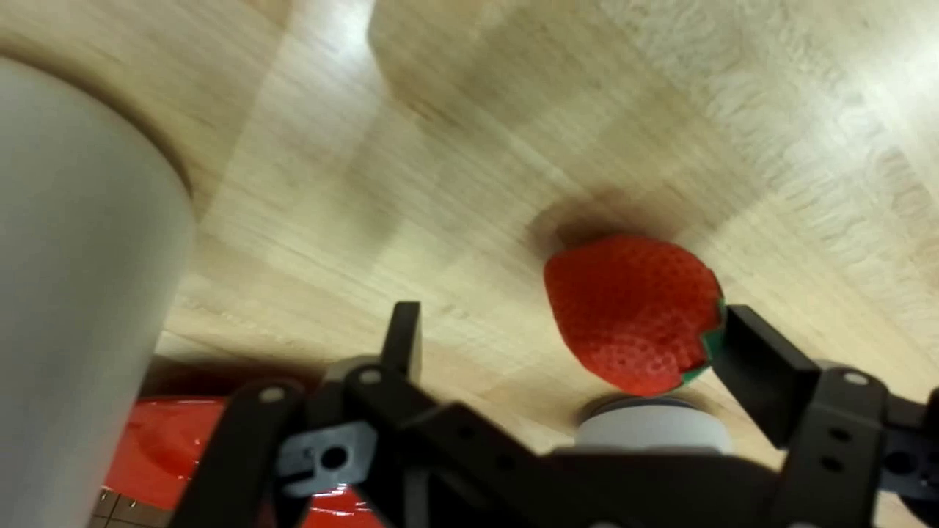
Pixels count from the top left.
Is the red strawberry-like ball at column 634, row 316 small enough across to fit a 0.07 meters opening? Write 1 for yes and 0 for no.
1
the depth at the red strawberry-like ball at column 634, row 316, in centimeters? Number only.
13.6
